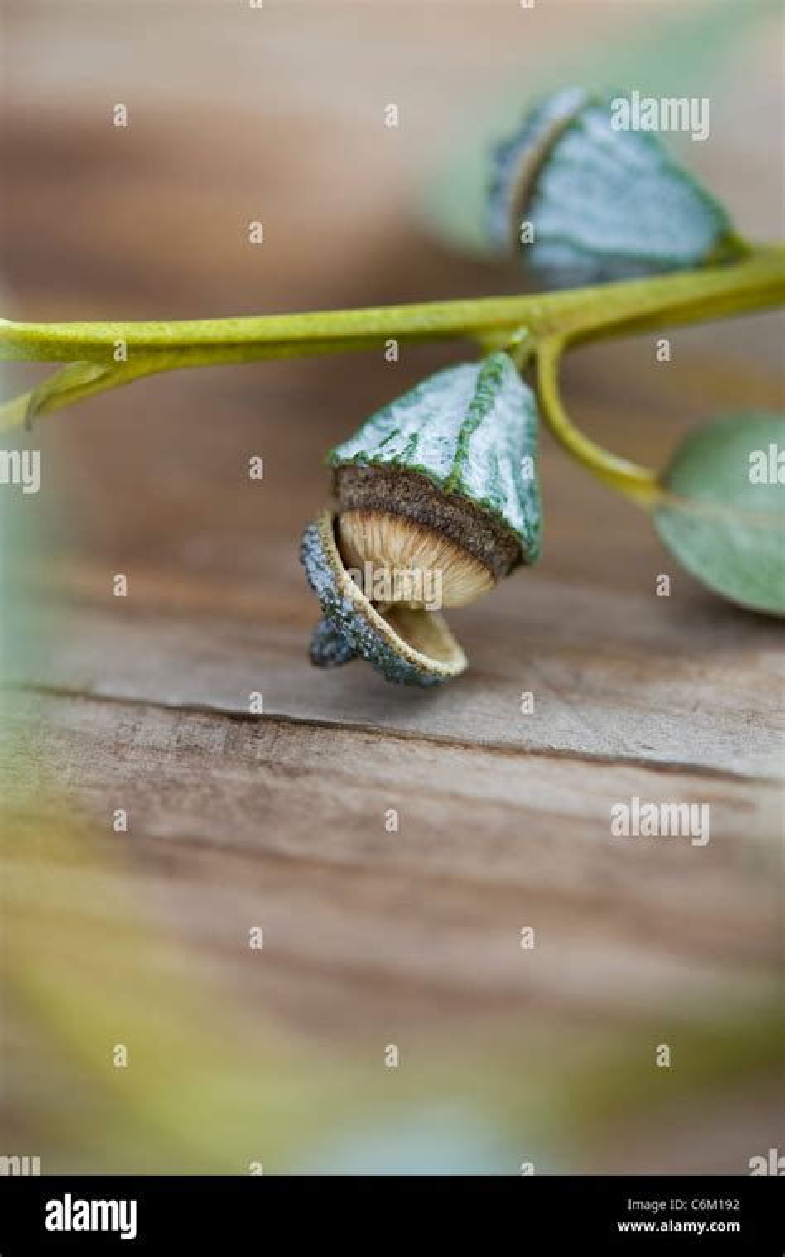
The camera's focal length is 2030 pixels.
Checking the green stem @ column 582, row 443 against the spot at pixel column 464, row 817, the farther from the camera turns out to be the green stem @ column 582, row 443.
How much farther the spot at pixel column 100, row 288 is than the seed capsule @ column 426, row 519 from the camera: 10.8 centimetres.
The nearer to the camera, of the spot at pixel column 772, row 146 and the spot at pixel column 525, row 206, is the spot at pixel column 525, row 206.
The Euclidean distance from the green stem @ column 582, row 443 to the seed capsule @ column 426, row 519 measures 3.3 centimetres.
